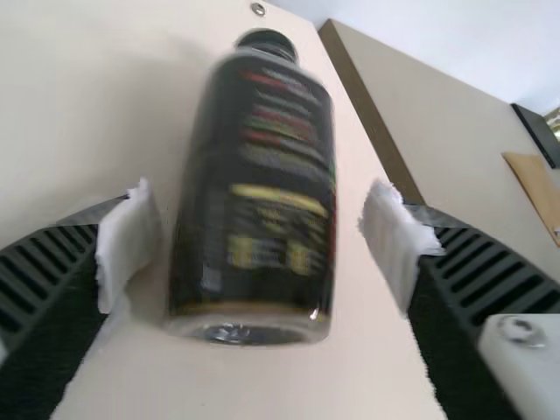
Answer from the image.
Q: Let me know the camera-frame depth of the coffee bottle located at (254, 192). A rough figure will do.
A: ~10 centimeters
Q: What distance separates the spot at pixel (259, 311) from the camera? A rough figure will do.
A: ~9 centimeters
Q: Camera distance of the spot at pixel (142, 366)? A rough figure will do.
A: ~13 centimeters
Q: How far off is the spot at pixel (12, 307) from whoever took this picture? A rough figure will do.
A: ~7 centimeters
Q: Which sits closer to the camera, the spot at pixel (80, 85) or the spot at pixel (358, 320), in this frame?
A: The spot at pixel (80, 85)
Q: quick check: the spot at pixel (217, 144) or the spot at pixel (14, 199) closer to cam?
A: The spot at pixel (217, 144)
